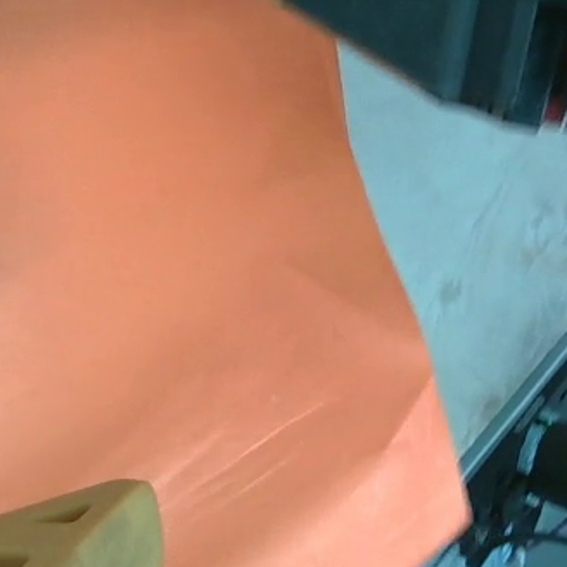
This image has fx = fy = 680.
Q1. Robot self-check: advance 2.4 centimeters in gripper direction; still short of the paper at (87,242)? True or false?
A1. true

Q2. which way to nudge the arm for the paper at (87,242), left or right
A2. left

